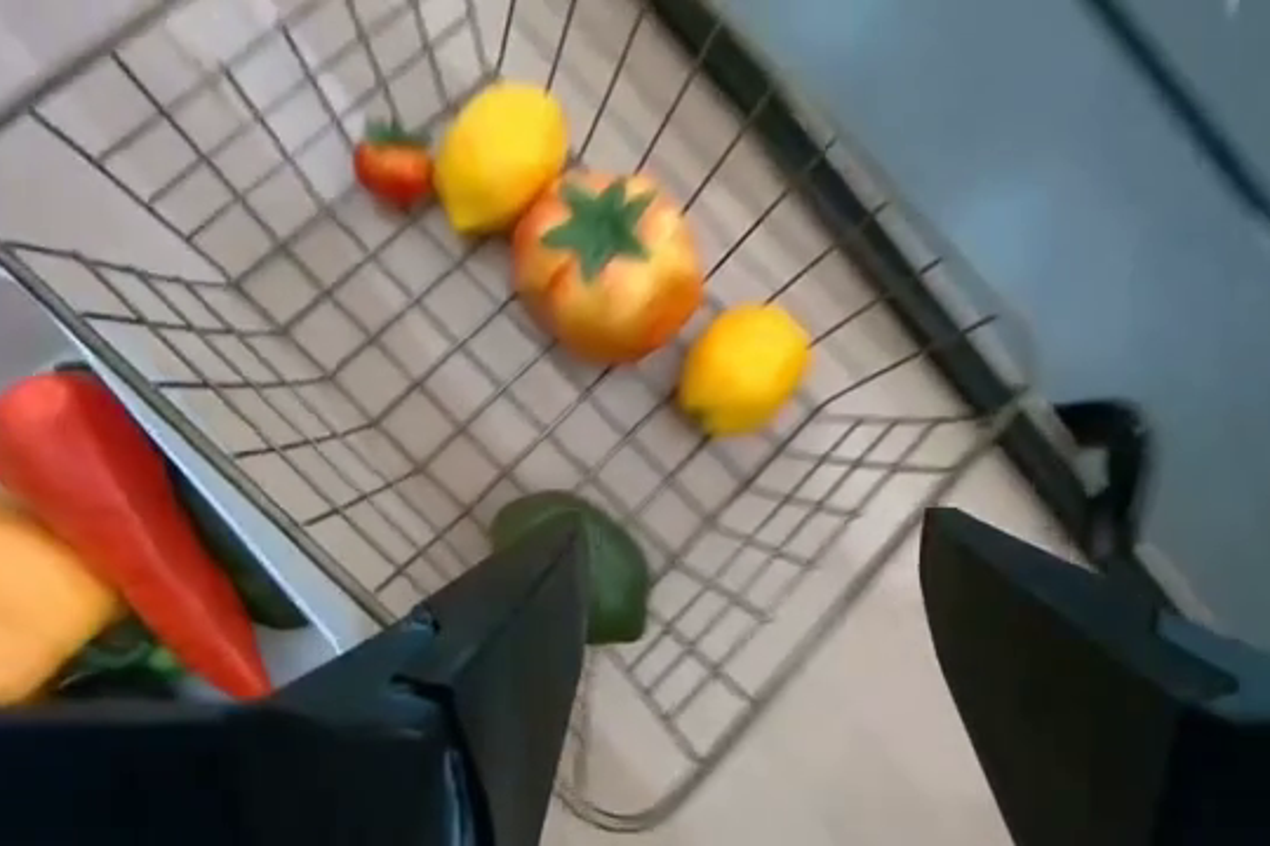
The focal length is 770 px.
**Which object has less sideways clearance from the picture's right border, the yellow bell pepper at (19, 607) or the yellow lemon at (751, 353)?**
the yellow lemon

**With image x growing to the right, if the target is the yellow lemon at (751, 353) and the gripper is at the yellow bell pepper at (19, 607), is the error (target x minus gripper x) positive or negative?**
positive

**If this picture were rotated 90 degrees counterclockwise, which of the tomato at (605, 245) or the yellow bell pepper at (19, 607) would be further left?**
the tomato

